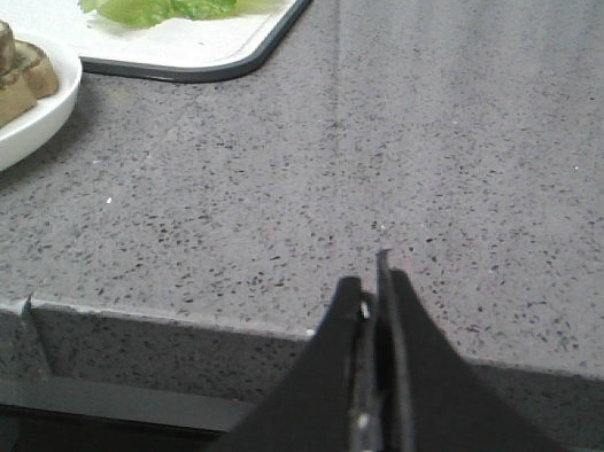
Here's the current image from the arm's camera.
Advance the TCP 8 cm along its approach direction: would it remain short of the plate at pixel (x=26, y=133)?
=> yep
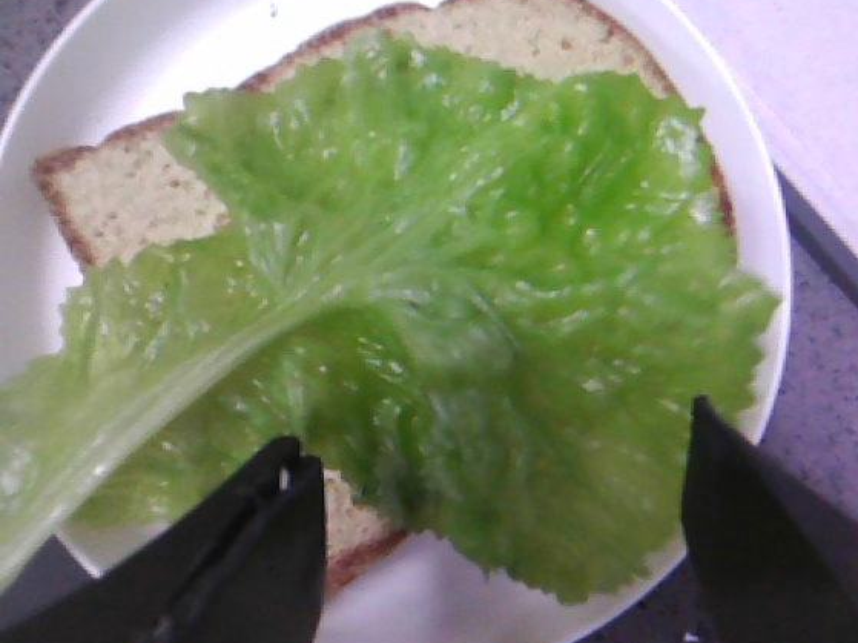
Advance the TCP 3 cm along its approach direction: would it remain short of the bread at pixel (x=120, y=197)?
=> yep
